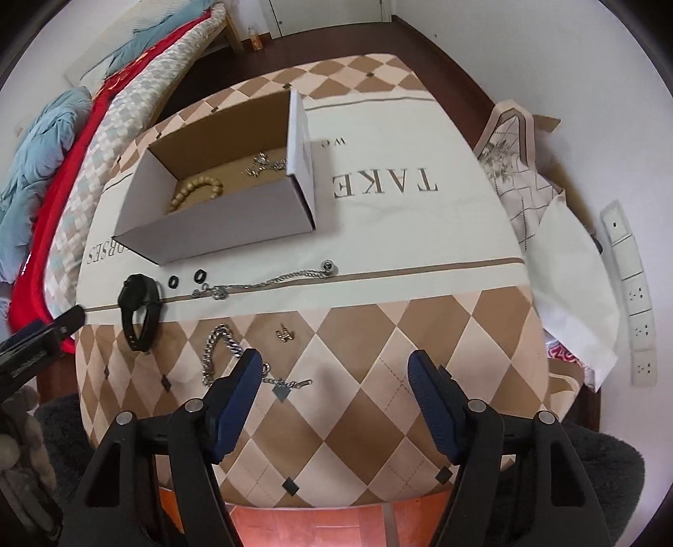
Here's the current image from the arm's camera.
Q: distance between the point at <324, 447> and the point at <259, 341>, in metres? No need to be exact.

0.10m

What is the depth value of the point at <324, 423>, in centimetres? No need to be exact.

17cm

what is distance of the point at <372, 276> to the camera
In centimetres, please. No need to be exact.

20cm

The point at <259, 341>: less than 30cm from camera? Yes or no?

Yes

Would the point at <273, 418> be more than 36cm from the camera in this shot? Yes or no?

No

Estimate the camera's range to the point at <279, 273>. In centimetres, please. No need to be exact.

21cm

